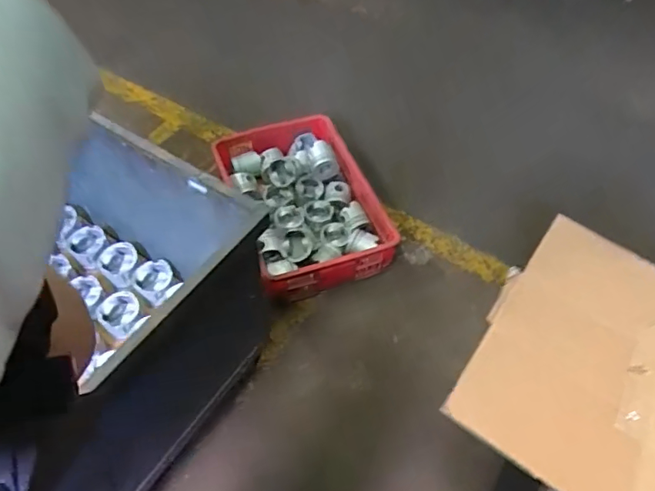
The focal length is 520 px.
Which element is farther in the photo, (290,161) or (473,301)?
(290,161)

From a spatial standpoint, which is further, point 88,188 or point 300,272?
point 300,272

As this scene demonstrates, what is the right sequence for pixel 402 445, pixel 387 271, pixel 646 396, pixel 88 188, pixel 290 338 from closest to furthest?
1. pixel 646 396
2. pixel 88 188
3. pixel 402 445
4. pixel 290 338
5. pixel 387 271

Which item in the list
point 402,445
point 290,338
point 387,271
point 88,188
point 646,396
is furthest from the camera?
point 387,271

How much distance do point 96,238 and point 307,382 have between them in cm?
65.8

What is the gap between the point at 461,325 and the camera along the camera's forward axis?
1470 millimetres

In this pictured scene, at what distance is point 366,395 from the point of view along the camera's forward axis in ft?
4.478

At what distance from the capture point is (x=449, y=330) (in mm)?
1471

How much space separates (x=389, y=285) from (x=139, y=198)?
0.825 metres

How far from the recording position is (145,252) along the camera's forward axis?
1248mm

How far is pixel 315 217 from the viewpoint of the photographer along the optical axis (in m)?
1.647

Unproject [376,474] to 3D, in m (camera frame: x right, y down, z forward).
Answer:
(0.123, 0.572, 1.270)

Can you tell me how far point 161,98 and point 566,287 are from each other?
5.118ft

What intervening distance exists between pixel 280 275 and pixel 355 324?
10.59 inches

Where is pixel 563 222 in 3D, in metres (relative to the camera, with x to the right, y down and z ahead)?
(0.397, -0.038, 0.872)

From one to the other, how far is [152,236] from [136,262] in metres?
0.132

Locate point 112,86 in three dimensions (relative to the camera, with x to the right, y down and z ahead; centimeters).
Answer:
(-78.3, -57.8, 191.9)

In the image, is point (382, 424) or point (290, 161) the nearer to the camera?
point (382, 424)

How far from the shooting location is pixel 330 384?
4.542ft

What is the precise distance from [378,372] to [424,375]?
123 millimetres

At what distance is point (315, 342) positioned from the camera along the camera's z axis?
1423 mm

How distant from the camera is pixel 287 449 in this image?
1349 millimetres

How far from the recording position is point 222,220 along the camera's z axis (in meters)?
0.993
